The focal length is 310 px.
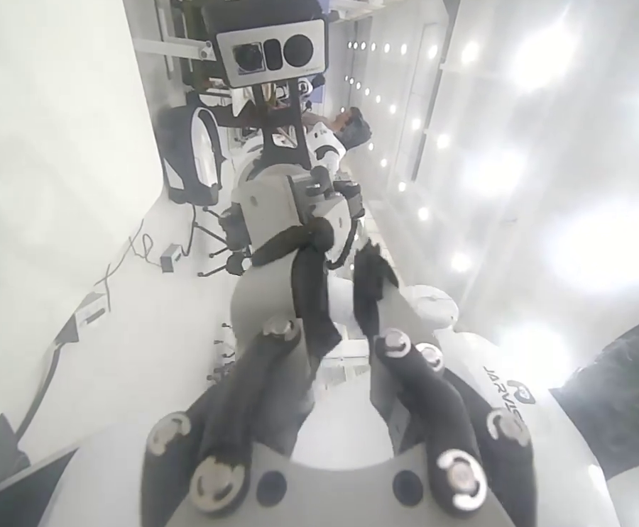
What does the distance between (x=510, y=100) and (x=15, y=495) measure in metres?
6.06

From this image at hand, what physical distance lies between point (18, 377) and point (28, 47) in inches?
13.61

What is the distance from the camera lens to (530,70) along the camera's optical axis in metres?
4.31

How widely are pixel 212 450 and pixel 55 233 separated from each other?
0.45 m

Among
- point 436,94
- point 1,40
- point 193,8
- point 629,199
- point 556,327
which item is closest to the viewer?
point 1,40

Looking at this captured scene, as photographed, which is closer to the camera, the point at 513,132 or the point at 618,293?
the point at 618,293

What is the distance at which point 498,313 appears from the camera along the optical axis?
16.381 ft

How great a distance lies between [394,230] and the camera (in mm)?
6983

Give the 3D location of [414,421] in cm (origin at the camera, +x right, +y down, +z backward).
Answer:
(2.4, 4.0, -7.8)

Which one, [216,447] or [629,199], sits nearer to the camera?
[216,447]

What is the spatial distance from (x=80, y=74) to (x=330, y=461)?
0.58 metres

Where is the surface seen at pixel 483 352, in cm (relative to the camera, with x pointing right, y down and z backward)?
(23.7, 12.8, -43.0)

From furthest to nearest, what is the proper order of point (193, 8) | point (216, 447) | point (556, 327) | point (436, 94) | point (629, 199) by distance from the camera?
point (436, 94)
point (556, 327)
point (629, 199)
point (193, 8)
point (216, 447)

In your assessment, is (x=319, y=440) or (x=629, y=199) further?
(x=629, y=199)

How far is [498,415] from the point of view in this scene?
76 mm

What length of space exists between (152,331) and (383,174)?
634.6cm

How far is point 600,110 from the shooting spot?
3510mm

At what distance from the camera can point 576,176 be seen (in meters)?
3.77

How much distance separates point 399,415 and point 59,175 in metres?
0.49

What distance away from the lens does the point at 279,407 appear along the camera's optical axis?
0.09 meters

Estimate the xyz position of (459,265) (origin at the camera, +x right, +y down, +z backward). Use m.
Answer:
(2.696, 0.047, -5.758)

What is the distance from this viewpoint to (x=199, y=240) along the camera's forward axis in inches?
132.51

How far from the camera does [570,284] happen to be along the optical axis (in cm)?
390.8
